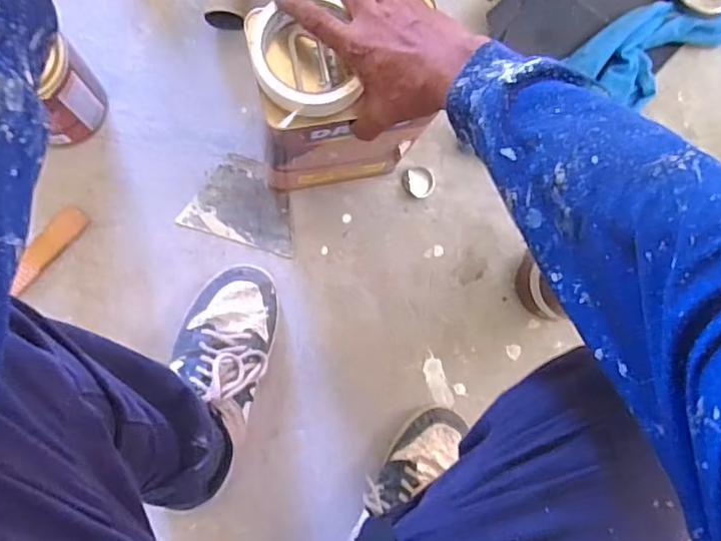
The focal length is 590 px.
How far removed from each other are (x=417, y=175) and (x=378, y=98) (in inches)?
12.17

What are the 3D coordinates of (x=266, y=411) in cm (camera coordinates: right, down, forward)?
(-11.5, 17.3, 72.7)

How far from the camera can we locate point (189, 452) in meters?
0.544

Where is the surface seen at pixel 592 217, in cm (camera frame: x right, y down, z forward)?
(12.8, -2.9, 32.2)

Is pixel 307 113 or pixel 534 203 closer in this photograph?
pixel 534 203

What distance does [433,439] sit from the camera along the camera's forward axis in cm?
70.2

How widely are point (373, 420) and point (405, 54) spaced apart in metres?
0.477

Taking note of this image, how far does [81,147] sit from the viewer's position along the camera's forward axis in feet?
2.393

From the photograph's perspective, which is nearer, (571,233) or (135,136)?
(571,233)

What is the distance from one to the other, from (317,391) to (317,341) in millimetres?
63

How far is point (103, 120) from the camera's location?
736 millimetres

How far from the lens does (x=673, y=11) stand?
81.8 cm

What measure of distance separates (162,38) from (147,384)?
47.9 cm

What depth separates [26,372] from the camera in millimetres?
289

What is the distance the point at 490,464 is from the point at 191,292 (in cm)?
46.2

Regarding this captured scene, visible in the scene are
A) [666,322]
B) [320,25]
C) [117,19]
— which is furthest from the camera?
[117,19]

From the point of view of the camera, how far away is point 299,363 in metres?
0.743

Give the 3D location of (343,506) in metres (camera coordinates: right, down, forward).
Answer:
(-0.020, 0.294, 0.734)

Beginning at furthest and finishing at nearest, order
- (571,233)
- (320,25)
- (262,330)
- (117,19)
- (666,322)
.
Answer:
(117,19) > (262,330) > (320,25) > (571,233) > (666,322)

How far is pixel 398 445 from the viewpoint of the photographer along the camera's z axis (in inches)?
28.16

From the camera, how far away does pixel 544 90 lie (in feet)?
1.185

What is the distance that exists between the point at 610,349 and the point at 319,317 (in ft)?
1.530

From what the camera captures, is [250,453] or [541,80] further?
[250,453]
